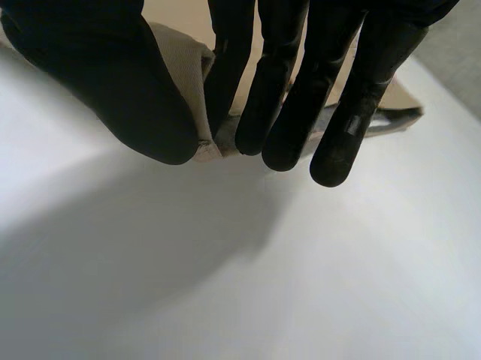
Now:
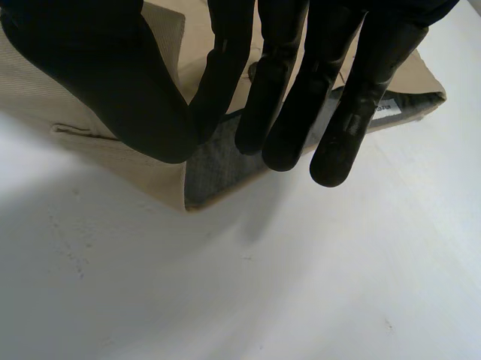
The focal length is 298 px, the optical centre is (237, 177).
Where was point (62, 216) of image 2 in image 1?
out of view
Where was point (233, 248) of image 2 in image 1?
out of view
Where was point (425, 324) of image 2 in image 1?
out of view
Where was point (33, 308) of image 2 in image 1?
out of view
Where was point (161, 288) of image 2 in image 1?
out of view
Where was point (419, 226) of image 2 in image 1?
[396, 300]
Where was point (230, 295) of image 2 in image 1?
out of view
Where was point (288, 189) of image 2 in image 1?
[233, 295]
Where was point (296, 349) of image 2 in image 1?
out of view
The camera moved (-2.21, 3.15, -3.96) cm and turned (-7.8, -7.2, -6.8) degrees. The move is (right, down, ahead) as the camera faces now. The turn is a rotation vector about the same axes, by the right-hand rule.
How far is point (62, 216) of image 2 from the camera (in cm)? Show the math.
Same point in image 1: out of view, so can't triangulate
Depth by eye ≈ 13.3 cm
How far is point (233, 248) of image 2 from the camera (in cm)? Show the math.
Same point in image 1: out of view, so can't triangulate
Depth by eye ≈ 16.1 cm
